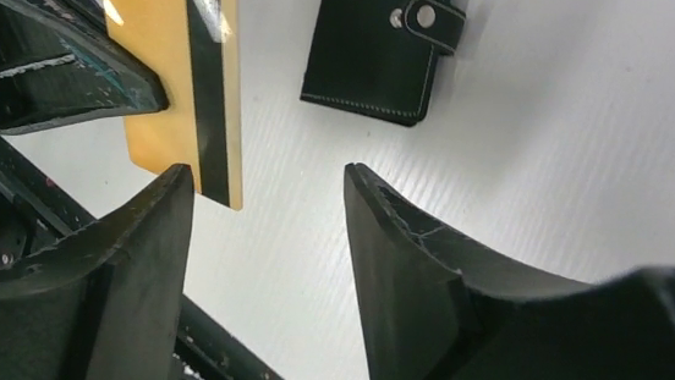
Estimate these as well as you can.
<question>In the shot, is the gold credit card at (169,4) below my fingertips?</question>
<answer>No.</answer>
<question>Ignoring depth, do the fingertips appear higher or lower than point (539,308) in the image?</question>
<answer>Higher.</answer>
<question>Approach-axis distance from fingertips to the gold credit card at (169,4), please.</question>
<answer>4.5 cm.</answer>
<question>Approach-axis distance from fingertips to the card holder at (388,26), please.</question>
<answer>13.5 cm.</answer>
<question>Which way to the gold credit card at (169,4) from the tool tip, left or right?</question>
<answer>Left.</answer>
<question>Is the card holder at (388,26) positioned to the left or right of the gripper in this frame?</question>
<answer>Right.</answer>
